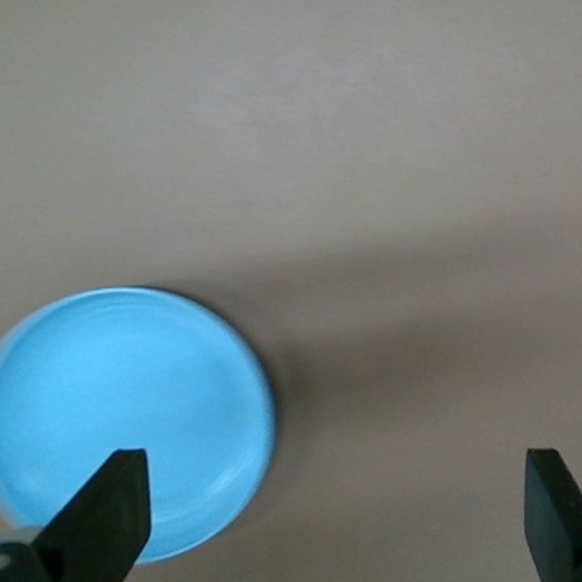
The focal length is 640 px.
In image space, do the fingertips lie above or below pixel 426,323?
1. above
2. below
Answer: 2
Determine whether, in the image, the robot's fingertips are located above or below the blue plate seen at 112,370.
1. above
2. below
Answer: 2
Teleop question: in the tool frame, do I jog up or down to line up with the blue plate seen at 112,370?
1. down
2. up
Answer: 1
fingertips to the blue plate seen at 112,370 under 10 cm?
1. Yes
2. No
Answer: 2
